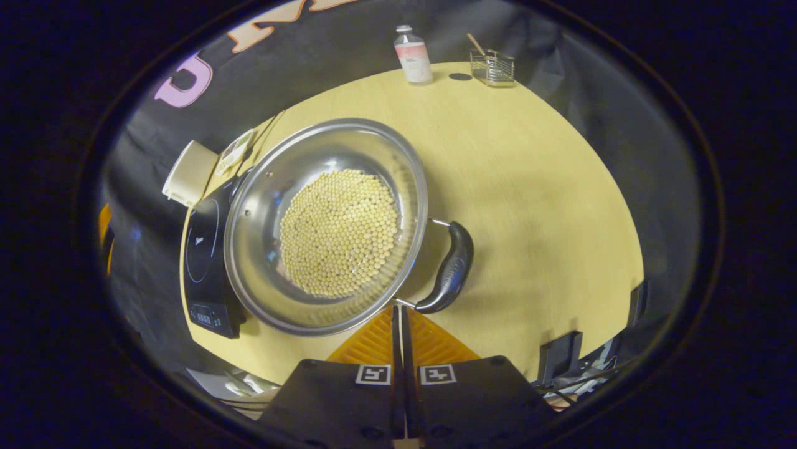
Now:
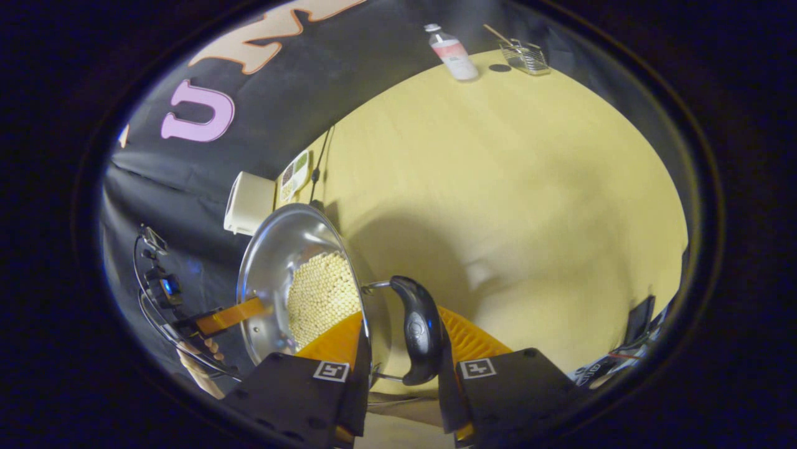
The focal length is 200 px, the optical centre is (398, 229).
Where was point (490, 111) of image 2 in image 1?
[422, 114]
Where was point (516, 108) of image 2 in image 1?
[452, 114]
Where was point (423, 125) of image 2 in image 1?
hidden
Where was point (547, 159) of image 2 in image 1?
[461, 165]
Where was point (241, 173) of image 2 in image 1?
[192, 142]
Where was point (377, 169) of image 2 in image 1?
hidden
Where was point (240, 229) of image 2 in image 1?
[173, 195]
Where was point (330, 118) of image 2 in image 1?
[283, 103]
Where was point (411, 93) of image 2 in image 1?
[361, 91]
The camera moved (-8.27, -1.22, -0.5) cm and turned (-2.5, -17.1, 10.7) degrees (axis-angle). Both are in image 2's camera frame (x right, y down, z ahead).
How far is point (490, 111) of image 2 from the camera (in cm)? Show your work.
Match in image 1: (422, 114)
Lens distortion: too large to triangulate
Estimated depth ≈ 26.8 cm
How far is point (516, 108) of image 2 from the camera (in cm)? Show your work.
Match in image 1: (452, 114)
Lens distortion: too large to triangulate
Estimated depth ≈ 24.1 cm
